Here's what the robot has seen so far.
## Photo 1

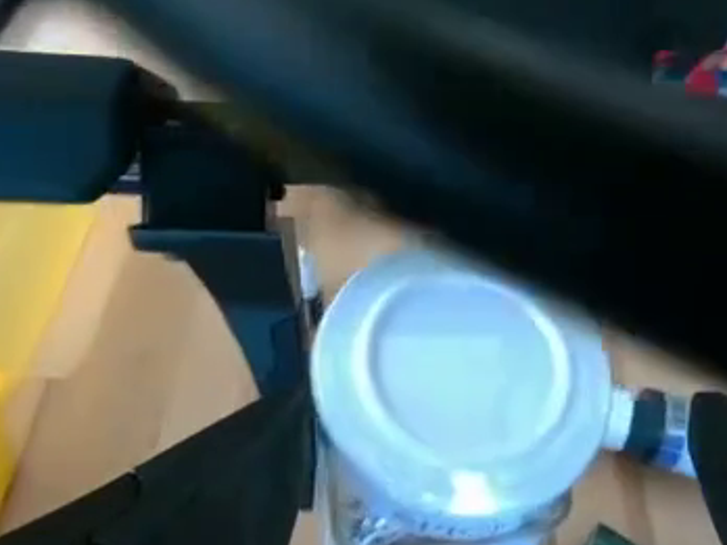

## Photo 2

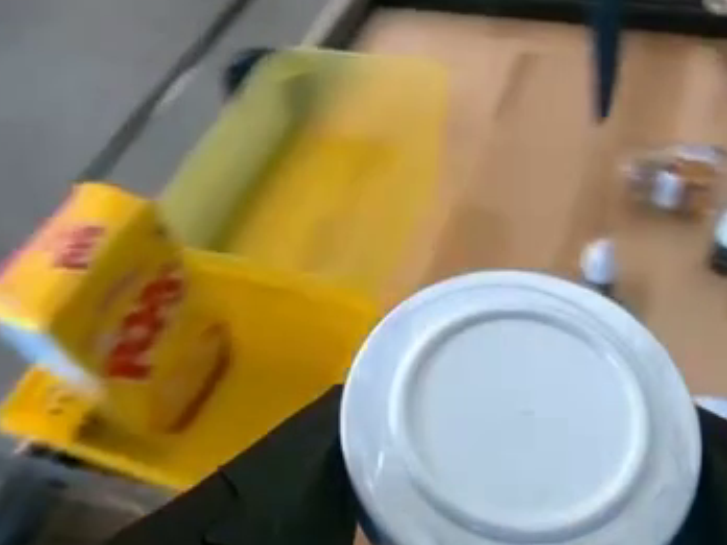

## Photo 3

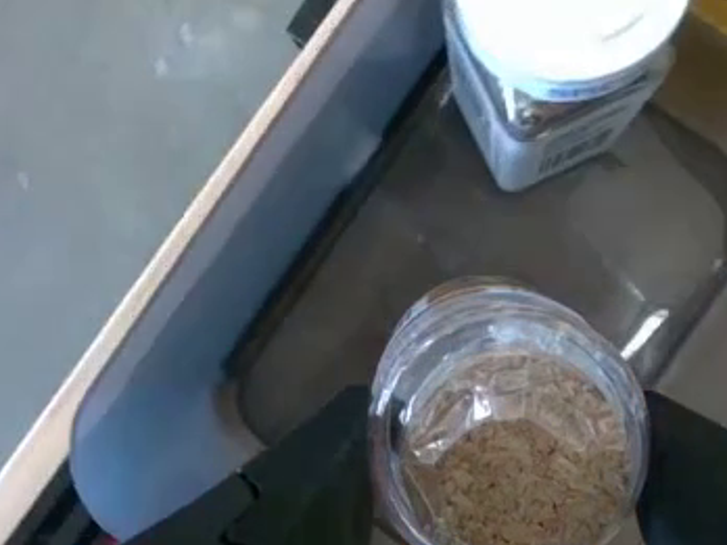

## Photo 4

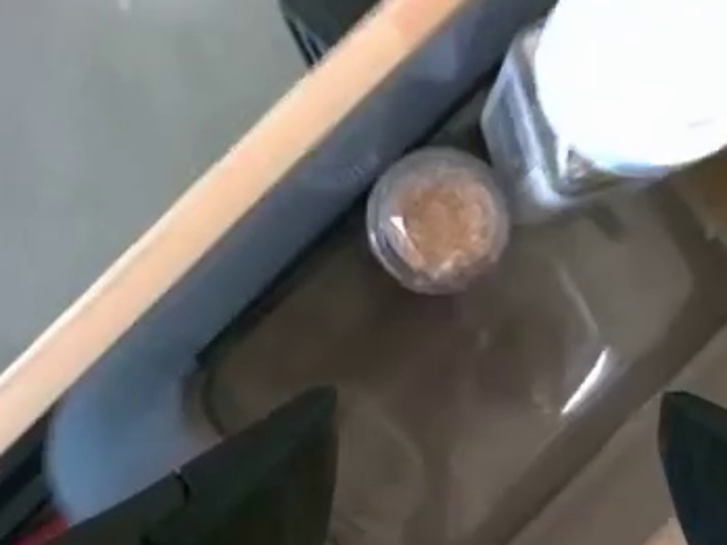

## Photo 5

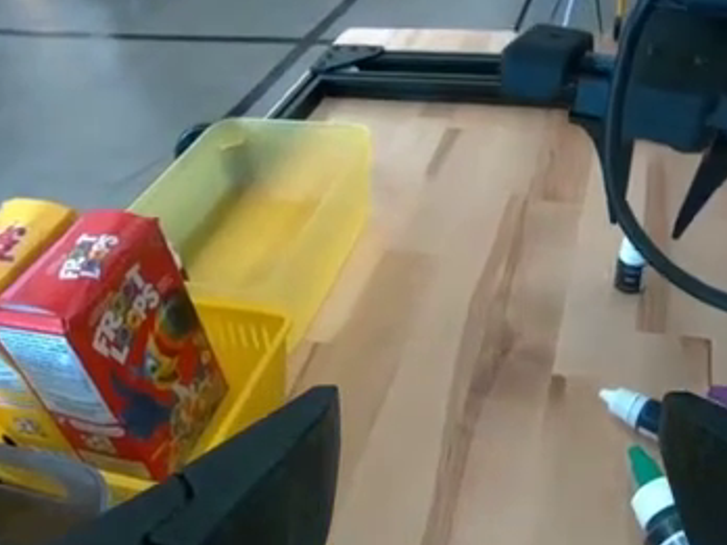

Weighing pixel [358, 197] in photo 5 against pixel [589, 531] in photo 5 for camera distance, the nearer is pixel [589, 531] in photo 5.
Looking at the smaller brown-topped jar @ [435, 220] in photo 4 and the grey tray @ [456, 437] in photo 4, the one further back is the grey tray.
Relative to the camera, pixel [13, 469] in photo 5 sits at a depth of twenty-nine centimetres.
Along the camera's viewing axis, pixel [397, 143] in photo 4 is twenty-two centimetres out.
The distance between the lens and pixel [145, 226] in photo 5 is thirty-two centimetres.
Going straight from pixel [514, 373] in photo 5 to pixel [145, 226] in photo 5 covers twenty-one centimetres.
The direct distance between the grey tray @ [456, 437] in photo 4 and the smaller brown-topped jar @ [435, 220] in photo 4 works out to ten centimetres.
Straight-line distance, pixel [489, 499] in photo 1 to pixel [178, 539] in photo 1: four centimetres.
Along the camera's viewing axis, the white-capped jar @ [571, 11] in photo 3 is twelve centimetres out.
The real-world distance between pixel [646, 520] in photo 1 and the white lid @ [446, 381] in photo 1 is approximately twenty-three centimetres.
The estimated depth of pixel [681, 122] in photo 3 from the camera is twenty-two centimetres.
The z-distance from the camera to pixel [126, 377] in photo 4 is nineteen centimetres.
